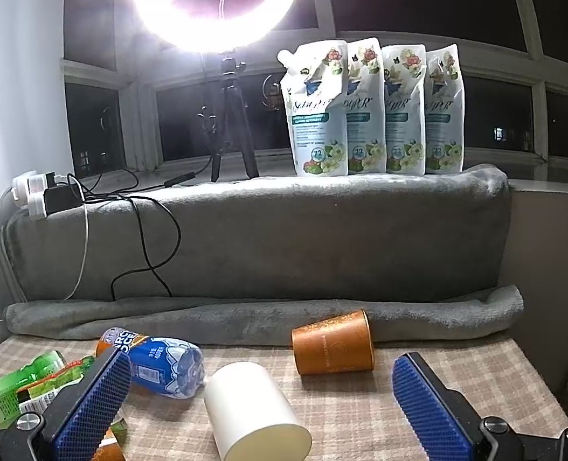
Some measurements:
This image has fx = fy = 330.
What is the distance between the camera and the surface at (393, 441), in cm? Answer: 24.6
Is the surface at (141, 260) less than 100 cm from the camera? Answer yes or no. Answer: yes
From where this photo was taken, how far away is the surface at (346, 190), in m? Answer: 0.402
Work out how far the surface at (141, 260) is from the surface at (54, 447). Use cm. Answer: 41.7
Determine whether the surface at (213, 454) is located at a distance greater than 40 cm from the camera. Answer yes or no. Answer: no
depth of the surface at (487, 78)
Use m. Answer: 1.017
